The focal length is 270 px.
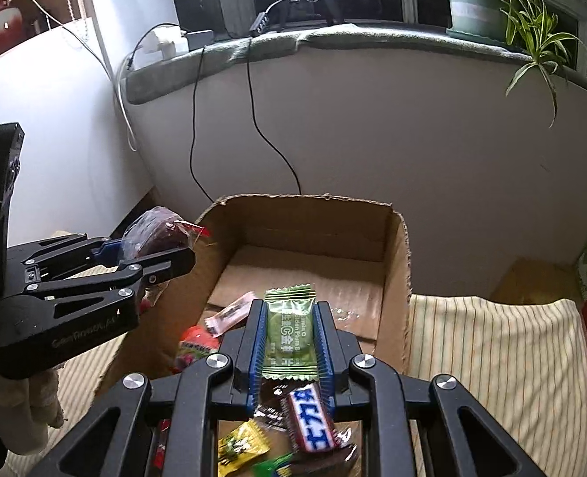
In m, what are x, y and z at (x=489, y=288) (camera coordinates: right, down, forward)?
(0.523, 0.132, 0.582)

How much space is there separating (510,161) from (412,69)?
9.50 inches

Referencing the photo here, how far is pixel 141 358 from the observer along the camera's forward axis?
0.17m

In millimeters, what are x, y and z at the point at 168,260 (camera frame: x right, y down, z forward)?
(-77, 14, 156)

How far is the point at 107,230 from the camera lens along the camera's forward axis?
56.2 centimetres

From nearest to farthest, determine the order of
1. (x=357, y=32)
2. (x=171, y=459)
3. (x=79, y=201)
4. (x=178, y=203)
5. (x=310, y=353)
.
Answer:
(x=171, y=459) → (x=310, y=353) → (x=357, y=32) → (x=79, y=201) → (x=178, y=203)

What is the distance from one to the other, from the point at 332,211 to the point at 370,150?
0.27 metres

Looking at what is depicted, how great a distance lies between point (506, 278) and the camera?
1.769ft

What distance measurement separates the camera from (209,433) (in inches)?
1.95

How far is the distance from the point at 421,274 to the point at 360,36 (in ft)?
1.76

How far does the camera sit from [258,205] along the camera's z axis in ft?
0.82

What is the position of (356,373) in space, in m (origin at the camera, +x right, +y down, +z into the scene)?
(0.019, 0.041, 0.074)

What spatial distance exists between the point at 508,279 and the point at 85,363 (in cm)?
84.0

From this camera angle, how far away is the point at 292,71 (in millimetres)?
382

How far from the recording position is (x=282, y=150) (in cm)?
49.6

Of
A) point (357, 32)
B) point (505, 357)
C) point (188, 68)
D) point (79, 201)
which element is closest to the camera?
point (505, 357)

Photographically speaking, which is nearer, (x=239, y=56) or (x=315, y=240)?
(x=315, y=240)

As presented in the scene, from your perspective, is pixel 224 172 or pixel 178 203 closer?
pixel 224 172

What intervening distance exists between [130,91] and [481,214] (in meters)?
0.80

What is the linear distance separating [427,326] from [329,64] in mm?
382

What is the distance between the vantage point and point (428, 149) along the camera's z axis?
40.7 centimetres

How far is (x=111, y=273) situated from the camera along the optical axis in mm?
119

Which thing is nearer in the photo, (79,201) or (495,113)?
(495,113)
